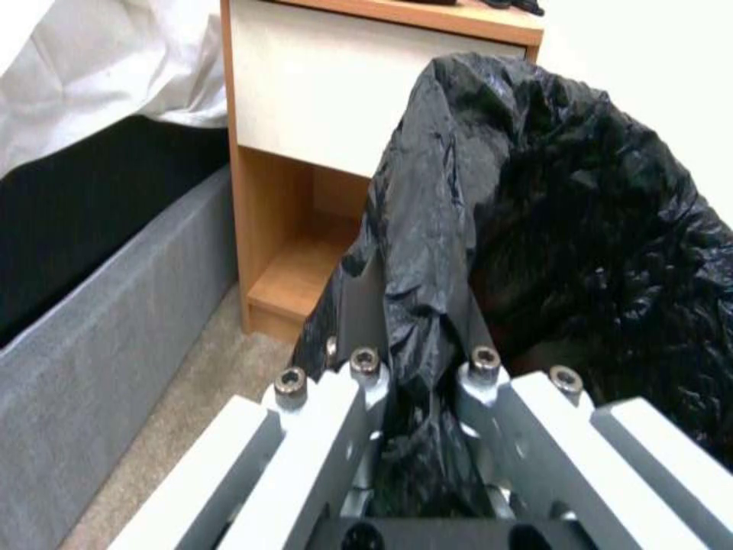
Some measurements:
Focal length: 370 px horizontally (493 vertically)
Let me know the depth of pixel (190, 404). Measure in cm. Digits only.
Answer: 57.9
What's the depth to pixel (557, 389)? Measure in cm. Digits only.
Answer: 8.6
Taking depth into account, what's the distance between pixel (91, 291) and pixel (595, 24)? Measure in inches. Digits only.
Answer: 32.5
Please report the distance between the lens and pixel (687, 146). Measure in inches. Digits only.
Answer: 26.4
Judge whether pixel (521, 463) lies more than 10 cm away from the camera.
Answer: No.
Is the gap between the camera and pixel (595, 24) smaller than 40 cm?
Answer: No.
